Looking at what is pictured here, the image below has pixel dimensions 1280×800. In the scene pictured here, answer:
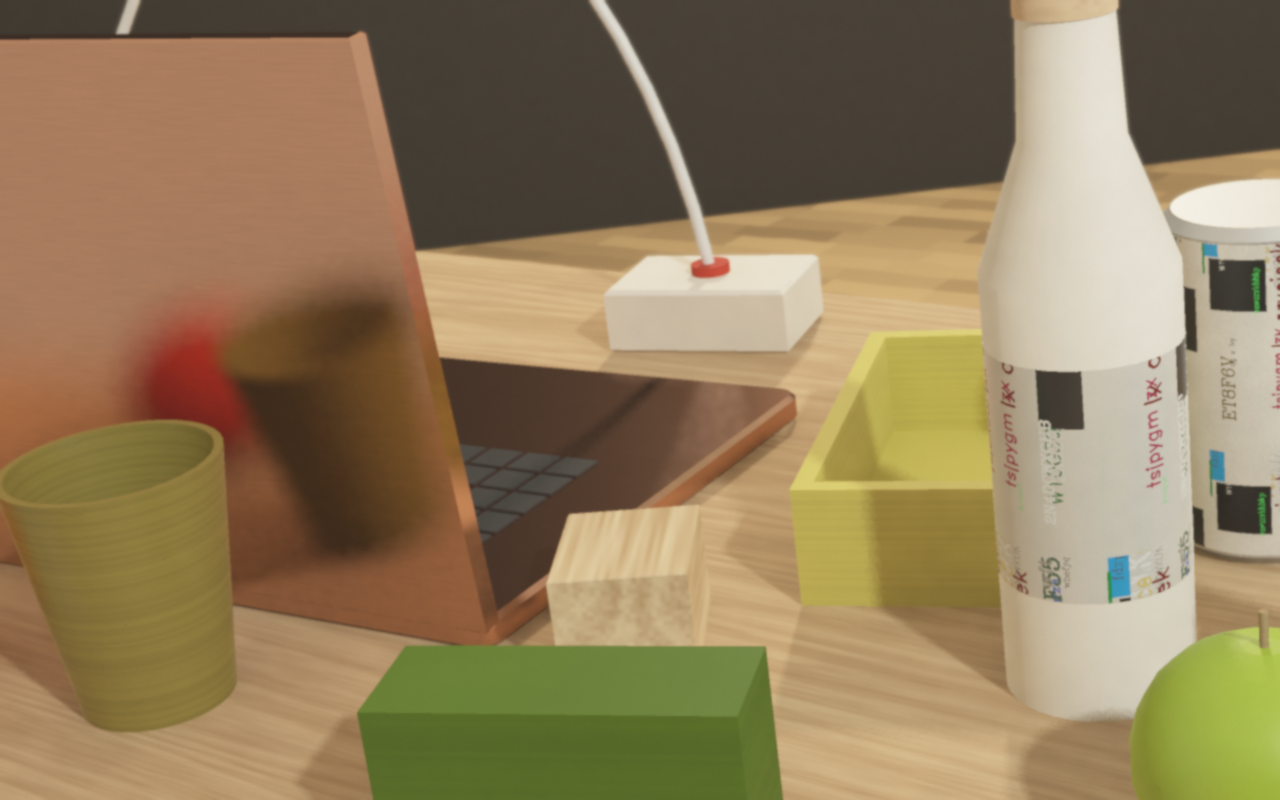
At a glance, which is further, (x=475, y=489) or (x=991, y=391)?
(x=475, y=489)

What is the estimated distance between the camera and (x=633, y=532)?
75.4 centimetres

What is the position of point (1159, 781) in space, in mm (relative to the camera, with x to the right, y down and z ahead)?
(134, 98, 560)

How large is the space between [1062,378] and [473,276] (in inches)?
24.56

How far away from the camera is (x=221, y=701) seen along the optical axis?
2.473ft

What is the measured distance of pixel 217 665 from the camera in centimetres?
74.8

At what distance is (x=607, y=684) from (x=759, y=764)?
4.8 centimetres

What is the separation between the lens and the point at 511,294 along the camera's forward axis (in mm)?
1172

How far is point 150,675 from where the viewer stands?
2.400 feet

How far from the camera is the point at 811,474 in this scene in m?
0.77

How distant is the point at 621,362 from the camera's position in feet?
3.42

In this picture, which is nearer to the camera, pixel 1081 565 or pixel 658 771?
pixel 658 771

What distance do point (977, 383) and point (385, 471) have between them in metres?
0.27

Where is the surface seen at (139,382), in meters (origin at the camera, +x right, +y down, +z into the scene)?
(-0.184, -0.006, 0.799)

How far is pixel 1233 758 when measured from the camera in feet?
1.79

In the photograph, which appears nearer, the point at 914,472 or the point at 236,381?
the point at 236,381

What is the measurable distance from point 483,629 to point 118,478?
14.1 cm
